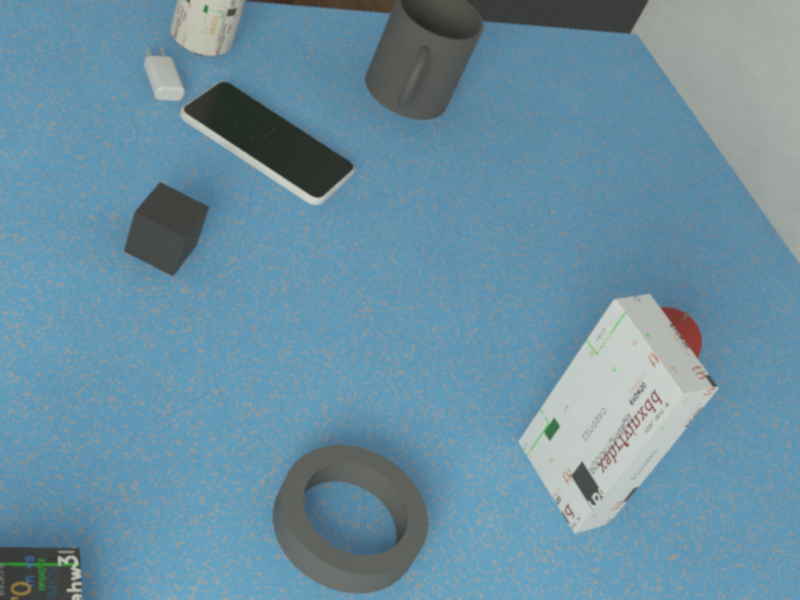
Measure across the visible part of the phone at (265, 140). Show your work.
Real size ~ 15.5 cm
Opposite edges: (197, 96), (338, 188)
Apparent size = sqrt((338 - 197)**2 + (188 - 96)**2) = 168 px
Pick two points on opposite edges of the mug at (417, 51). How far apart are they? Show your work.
Real size ~ 8.6 cm
Opposite edges: (381, 36), (463, 70)
Apparent size = sqrt((463 - 381)**2 + (70 - 36)**2) = 89 px
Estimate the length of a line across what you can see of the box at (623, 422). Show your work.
Real size ~ 9.3 cm
Opposite edges: (564, 375), (663, 455)
Apparent size = sqrt((663 - 564)**2 + (455 - 375)**2) = 127 px
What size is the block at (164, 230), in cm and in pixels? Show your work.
Real size ~ 6.1 cm
Opposite edges: (147, 263), (183, 194)
Apparent size = sqrt((183 - 147)**2 + (263 - 194)**2) = 78 px
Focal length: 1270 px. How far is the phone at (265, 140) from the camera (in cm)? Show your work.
Depth = focal length * real size / apparent size = 1270 * 15.5 / 168 = 117.2 cm
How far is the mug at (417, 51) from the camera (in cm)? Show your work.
Depth = focal length * real size / apparent size = 1270 * 8.6 / 89 = 122.7 cm
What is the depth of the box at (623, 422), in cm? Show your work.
Depth = focal length * real size / apparent size = 1270 * 9.3 / 127 = 93.0 cm
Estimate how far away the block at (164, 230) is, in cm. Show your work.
Depth = focal length * real size / apparent size = 1270 * 6.1 / 78 = 99.3 cm
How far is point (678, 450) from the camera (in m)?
1.06
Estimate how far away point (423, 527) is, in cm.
88.8
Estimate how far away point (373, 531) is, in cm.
90.1
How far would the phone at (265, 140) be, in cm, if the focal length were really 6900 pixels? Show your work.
Depth = focal length * real size / apparent size = 6900 * 15.5 / 168 = 636.6 cm
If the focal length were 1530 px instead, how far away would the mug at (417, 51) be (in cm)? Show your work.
Depth = focal length * real size / apparent size = 1530 * 8.6 / 89 = 147.8 cm
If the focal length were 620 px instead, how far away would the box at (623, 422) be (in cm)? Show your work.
Depth = focal length * real size / apparent size = 620 * 9.3 / 127 = 45.4 cm
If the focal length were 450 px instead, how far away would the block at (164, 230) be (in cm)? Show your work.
Depth = focal length * real size / apparent size = 450 * 6.1 / 78 = 35.2 cm
